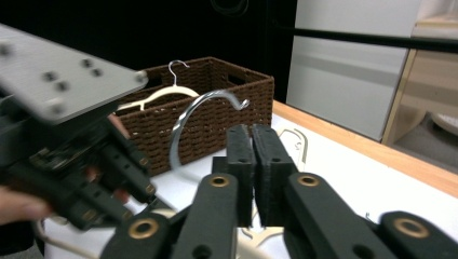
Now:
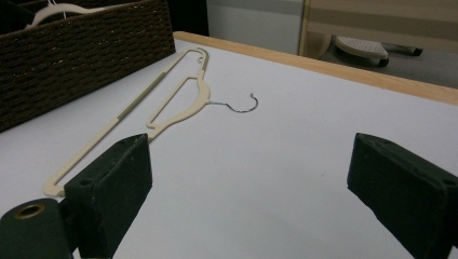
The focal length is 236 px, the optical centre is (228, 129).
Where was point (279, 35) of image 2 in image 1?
[365, 103]
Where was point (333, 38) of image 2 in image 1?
[428, 111]
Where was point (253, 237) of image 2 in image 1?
out of view
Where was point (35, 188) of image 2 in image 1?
out of view
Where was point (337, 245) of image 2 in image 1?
out of view
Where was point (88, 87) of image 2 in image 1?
[184, 160]
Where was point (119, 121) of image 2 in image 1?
hidden
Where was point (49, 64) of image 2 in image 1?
[159, 138]
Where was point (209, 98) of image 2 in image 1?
hidden
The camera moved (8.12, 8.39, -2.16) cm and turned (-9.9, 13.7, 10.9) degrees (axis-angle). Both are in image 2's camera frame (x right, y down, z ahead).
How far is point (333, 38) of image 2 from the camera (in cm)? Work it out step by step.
In image 1: (428, 111)
Lens distortion: small
Without the rotation = (428, 111) rotated by (9.9, -13.7, -10.9) degrees = (342, 46)
Parallax in x = 342 - 333 = 9 px, too small to triangulate
Estimated depth ~ 194.1 cm
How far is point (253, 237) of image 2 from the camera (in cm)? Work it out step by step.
In image 1: out of view, so can't triangulate
Estimated depth ~ 21.0 cm
